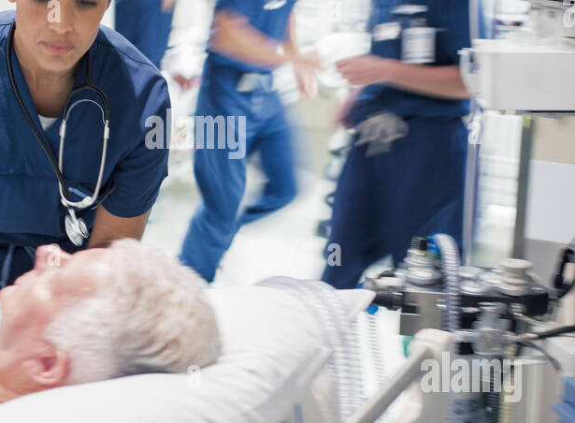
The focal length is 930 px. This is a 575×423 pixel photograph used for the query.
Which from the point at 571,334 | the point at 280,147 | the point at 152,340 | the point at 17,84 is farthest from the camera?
the point at 280,147

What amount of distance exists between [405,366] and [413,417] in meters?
0.07

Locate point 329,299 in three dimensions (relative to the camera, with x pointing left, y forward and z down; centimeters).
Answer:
(-6, 144, 13)

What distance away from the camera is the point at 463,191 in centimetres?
244

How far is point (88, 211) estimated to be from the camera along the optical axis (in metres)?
1.64

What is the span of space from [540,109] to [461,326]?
20.9 inches

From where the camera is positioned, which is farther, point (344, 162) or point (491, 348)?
point (344, 162)

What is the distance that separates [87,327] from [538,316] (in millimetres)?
842

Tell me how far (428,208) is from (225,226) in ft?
1.74

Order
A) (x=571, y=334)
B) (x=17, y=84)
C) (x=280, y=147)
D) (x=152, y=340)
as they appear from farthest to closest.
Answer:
(x=280, y=147), (x=571, y=334), (x=17, y=84), (x=152, y=340)

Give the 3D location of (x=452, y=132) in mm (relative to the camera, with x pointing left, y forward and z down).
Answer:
(-415, 2406, -201)

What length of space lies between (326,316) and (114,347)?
341mm

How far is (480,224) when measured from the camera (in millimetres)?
2534

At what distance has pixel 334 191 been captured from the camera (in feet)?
8.38

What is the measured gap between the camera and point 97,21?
1489 millimetres

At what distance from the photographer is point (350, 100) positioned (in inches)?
96.4

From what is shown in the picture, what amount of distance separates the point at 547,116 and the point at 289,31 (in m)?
0.81

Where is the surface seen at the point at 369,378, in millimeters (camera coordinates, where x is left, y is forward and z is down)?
(-125, 1472, 257)

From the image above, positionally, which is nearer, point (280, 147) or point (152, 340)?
point (152, 340)

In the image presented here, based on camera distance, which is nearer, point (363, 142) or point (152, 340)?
point (152, 340)

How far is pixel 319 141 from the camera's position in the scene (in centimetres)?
256

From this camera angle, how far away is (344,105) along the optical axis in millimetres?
2465

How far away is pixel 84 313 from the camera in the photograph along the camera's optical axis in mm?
1211
